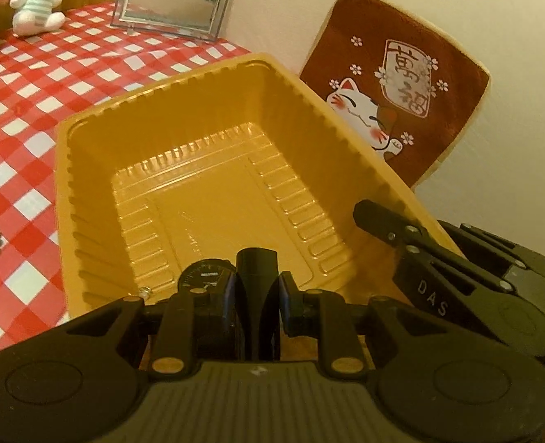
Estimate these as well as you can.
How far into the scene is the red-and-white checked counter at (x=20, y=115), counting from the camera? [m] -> 0.247
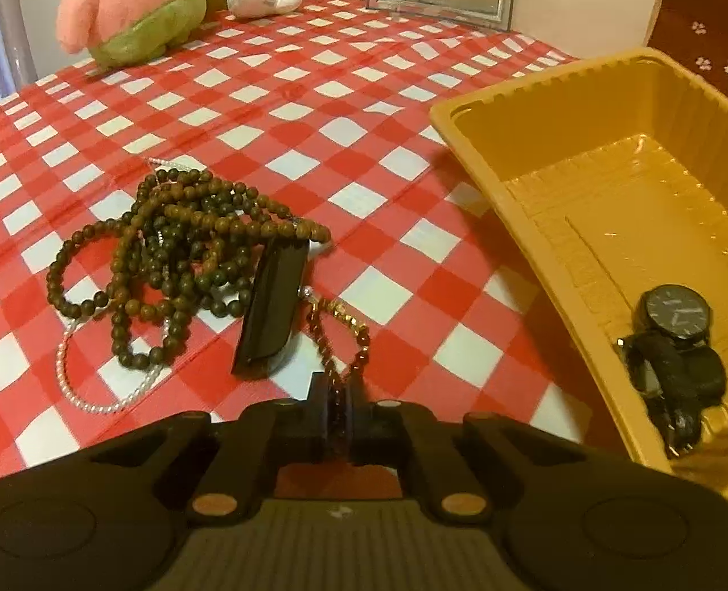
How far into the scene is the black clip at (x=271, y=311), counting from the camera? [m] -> 0.178
